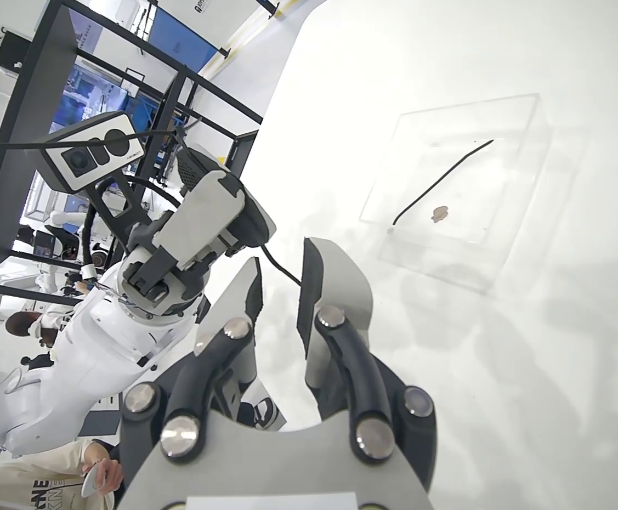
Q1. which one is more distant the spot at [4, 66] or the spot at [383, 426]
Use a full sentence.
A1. Of the spot at [4, 66] and the spot at [383, 426], the one sitting further away is the spot at [4, 66].

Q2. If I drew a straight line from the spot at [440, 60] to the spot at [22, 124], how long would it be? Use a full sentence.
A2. The spot at [22, 124] lies at a distance from the spot at [440, 60] of about 885 millimeters.

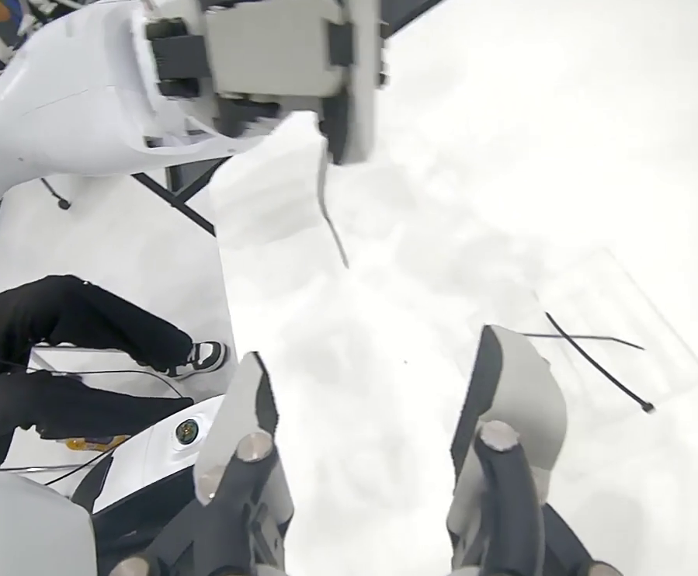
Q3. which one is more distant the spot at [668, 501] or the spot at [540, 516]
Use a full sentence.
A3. Of the spot at [668, 501] and the spot at [540, 516], the one sitting further away is the spot at [668, 501].

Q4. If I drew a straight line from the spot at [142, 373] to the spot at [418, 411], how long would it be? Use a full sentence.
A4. The spot at [418, 411] lies at a distance from the spot at [142, 373] of about 1193 millimeters.

